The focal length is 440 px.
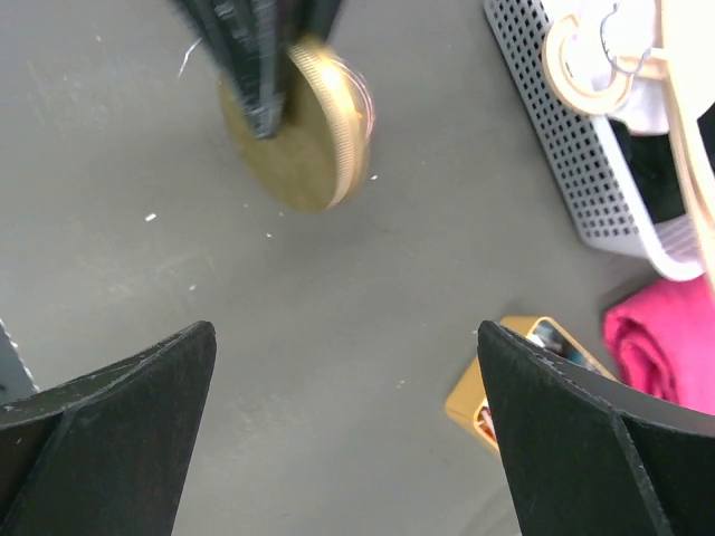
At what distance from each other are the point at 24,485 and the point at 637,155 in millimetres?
455

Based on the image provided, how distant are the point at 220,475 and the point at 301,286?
157mm

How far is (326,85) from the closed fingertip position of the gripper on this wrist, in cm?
9.0

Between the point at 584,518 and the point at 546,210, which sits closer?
the point at 584,518

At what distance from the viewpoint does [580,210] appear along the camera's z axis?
0.420 meters

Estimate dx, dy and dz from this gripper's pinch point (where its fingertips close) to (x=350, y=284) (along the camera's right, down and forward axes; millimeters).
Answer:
(-2, -10, 225)

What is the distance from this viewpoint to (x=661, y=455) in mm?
61

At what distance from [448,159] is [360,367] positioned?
0.209 metres

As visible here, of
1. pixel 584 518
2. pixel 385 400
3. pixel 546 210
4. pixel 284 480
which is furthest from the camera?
pixel 546 210

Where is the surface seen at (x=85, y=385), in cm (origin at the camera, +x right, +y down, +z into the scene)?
(-5.6, 2.3, 8.9)

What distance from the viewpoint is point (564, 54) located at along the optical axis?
0.318m

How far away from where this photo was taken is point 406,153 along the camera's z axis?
15.70 inches

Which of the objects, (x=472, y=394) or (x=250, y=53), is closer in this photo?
(x=250, y=53)

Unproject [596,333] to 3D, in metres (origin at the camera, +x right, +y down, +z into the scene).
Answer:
(0.245, 0.063, 0.446)

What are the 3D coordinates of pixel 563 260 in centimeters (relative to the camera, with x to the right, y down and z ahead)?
(20.9, -1.1, 44.1)

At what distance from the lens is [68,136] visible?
318 mm

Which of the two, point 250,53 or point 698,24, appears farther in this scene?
point 698,24

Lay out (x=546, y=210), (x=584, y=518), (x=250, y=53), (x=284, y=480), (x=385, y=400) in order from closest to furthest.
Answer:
(x=584, y=518), (x=250, y=53), (x=284, y=480), (x=385, y=400), (x=546, y=210)

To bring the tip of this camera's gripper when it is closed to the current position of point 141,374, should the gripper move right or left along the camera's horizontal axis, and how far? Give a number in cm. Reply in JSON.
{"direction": "left", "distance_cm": 4.4}

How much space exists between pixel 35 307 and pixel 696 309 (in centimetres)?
55.9

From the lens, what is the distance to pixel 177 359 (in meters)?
0.116

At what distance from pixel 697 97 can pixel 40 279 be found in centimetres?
54.4

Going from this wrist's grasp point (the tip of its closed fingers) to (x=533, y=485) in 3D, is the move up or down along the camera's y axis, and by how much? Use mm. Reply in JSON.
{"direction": "down", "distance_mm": 31}

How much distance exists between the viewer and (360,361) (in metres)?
0.371

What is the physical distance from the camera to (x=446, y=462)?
38.8cm

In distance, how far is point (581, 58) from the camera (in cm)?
33.6

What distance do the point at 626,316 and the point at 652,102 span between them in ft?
0.637
